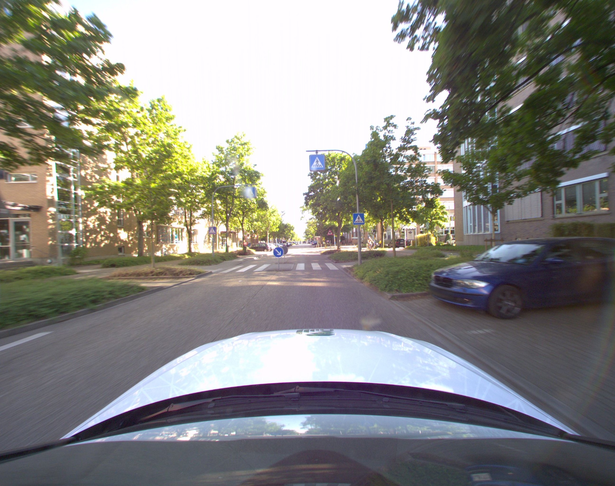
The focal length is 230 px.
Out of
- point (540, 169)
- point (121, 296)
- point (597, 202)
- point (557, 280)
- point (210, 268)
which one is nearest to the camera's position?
point (557, 280)

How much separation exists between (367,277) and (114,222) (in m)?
23.9

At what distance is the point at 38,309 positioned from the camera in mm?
5220

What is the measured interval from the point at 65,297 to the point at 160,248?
2603 cm

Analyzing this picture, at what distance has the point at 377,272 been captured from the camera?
781 centimetres

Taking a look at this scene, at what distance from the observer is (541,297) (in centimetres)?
429

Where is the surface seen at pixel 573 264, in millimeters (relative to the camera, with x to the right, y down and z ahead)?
(4977, 418, 4382)

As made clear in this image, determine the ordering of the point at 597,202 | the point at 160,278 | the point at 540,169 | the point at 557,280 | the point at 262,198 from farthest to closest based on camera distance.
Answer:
the point at 262,198, the point at 597,202, the point at 160,278, the point at 540,169, the point at 557,280

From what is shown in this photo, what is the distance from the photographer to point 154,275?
11.5 metres

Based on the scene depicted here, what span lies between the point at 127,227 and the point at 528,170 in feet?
97.2

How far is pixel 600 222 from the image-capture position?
12.6m

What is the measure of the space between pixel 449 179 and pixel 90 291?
582 inches

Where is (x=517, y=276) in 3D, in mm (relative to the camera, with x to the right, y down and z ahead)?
(3833, 648, 4288)

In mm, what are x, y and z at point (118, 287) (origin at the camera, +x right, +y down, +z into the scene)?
(-6043, 1404, 7185)

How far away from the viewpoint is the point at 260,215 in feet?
159

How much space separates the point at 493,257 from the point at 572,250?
125 cm

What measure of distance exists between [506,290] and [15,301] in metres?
10.1

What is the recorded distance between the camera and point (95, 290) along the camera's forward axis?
6381 millimetres

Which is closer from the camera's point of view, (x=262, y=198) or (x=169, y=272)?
(x=169, y=272)

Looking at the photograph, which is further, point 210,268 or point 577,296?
point 210,268

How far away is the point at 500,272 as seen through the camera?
4299 millimetres

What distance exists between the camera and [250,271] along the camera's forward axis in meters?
13.0

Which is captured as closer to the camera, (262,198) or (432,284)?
(432,284)
